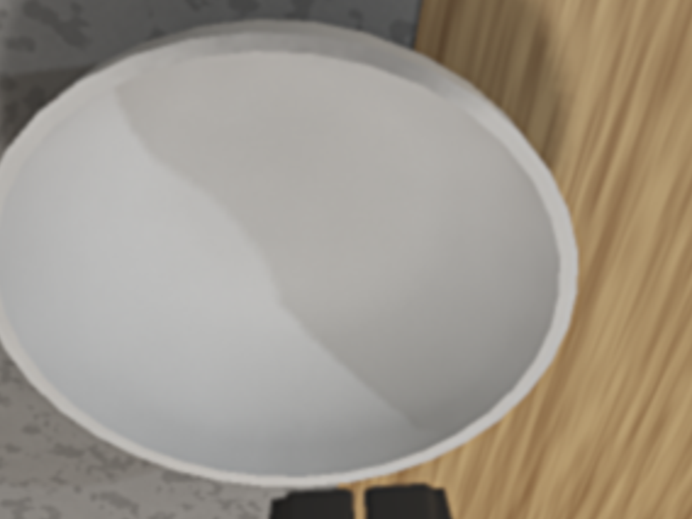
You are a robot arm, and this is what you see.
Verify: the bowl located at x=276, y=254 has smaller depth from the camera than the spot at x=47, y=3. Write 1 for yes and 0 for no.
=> 0
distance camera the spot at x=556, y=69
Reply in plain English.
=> From the lens, the spot at x=556, y=69 is about 18.9 centimeters away.
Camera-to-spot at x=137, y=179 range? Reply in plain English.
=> The estimated depth of the spot at x=137, y=179 from the camera is 19.8 centimeters.
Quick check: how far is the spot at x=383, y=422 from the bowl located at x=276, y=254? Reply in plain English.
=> The distance of the spot at x=383, y=422 from the bowl located at x=276, y=254 is about 4.2 centimeters.
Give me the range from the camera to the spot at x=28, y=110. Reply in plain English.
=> The camera is separated from the spot at x=28, y=110 by 19.6 centimeters.
